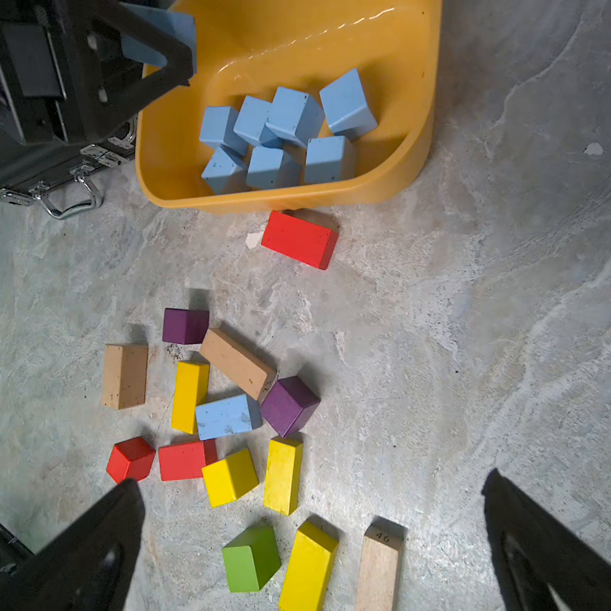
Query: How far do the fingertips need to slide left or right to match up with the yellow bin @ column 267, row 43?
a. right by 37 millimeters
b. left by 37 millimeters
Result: b
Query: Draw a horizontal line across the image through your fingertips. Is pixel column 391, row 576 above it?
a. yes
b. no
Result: b
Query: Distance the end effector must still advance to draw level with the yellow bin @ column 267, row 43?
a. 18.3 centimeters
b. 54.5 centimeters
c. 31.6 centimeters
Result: c
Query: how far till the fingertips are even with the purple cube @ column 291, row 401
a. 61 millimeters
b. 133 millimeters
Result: b
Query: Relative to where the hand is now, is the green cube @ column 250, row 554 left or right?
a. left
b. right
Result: a
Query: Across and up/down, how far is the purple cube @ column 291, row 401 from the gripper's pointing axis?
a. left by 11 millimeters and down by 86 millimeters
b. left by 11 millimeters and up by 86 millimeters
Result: a
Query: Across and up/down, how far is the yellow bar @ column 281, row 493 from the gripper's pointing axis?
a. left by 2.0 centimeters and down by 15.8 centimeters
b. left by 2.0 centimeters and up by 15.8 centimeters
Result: a
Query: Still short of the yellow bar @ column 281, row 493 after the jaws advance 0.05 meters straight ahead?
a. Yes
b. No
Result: a
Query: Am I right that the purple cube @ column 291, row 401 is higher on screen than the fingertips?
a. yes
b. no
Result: a
